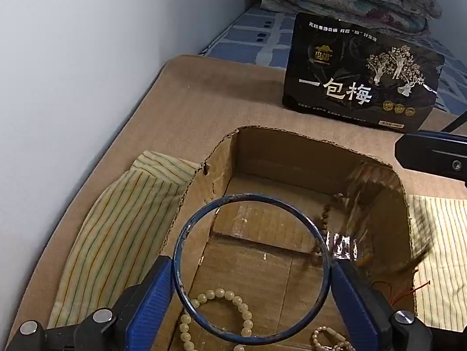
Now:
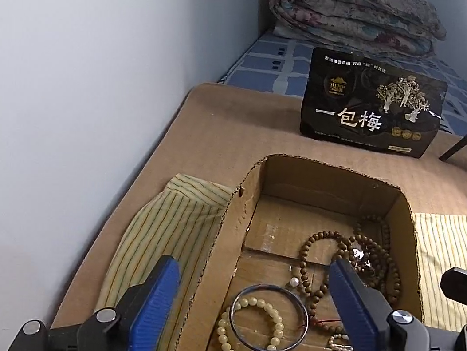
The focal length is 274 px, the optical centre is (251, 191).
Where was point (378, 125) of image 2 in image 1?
[368, 98]
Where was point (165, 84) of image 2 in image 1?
[137, 56]
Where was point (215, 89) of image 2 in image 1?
[194, 61]
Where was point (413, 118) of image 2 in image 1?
[406, 92]
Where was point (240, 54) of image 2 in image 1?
[224, 27]
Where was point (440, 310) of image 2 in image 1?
[434, 306]
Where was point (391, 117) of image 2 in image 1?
[382, 90]
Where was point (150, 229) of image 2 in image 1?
[113, 212]
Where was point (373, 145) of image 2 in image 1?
[362, 120]
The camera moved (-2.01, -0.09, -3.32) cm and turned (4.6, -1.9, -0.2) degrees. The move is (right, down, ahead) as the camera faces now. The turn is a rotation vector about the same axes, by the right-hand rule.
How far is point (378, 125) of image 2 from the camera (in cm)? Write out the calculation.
Same point in image 1: (368, 98)
Lens distortion: too large to triangulate
Estimated depth ≈ 39.7 cm
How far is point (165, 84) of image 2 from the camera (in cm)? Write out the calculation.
Same point in image 1: (137, 56)
Lens distortion: too large to triangulate
Estimated depth ≈ 40.5 cm
